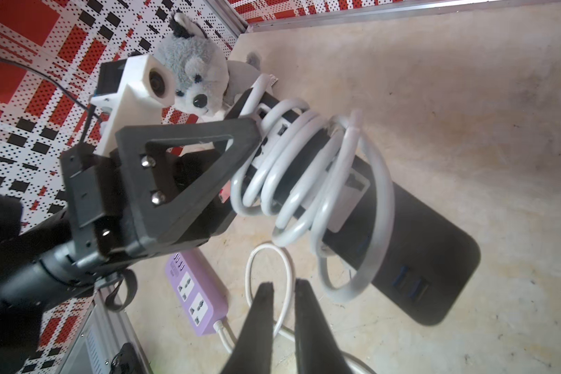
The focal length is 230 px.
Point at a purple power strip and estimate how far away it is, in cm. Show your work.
Location: (202, 300)
Opposite edges: (179, 301), (214, 282)
Size in pixels = sqrt((214 - 179)^2 + (301 - 282)^2) = 40 px
Real size ≈ 6.5 cm
Distance from the camera = focal length * real size / size in pixels = 230 * 6.5 / 40 = 37.4 cm
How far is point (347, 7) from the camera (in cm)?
49.1
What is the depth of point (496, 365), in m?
0.208
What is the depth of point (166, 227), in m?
0.120
